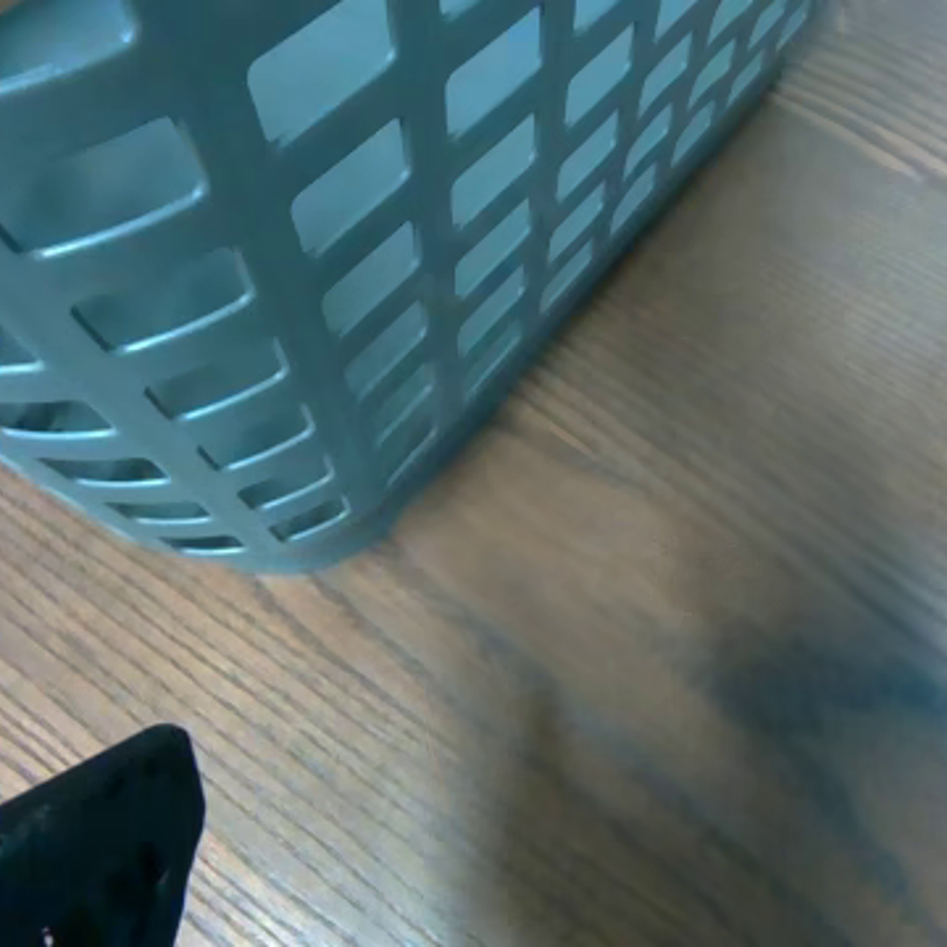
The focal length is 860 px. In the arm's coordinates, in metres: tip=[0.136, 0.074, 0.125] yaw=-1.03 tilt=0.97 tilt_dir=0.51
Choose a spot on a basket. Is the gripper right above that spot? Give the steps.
Basket: at (203, 235)
Where the gripper would land: (565, 876)
Gap right in the image ≈ -0.054 m
Gap up in the image ≈ 0.066 m
Image right, in the arm's axes = (cos(yaw), sin(yaw)) = (cos(-1.03), sin(-1.03)) = (0.515, -0.857)
Image up, in the arm's axes = (-sin(yaw), cos(yaw)) = (0.857, 0.515)
Move = gap right × image right + gap up × image up = -0.054 × (0.515, -0.857) + 0.066 × (0.857, 0.515) = (0.029, 0.080) m
Target = tip + move = (0.136, 0.074) + (0.029, 0.080) = (0.165, 0.154) m
Length of the move = √(0.029² + 0.080²) = 0.085 m
Lined up (within 0.02 m)? 0.085 ≥ 0.02, so no
